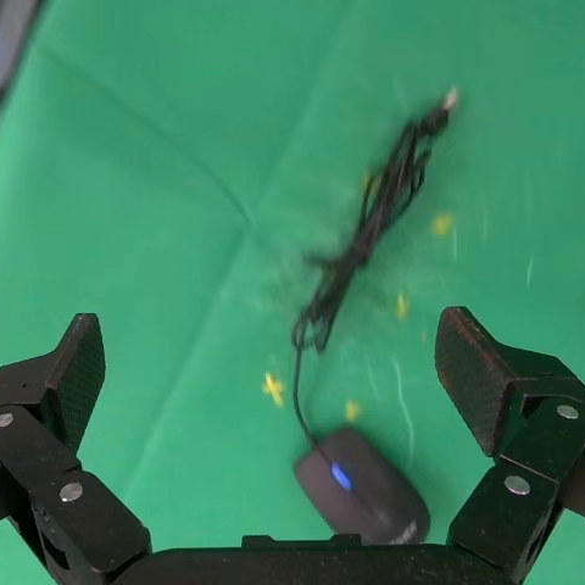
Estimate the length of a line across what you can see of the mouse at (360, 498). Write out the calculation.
Real size ~ 5.9 cm
Opposite edges: (331, 528), (395, 466)
Size in the image = sqrt((395 - 331)**2 + (528 - 466)**2) = 89 px
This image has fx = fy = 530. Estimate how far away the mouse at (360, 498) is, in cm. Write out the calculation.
Distance = focal length * real size / size in the image = 530 * 5.9 / 89 = 35.1 cm
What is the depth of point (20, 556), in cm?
35.1
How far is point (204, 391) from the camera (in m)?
0.341
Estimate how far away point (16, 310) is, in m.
0.318
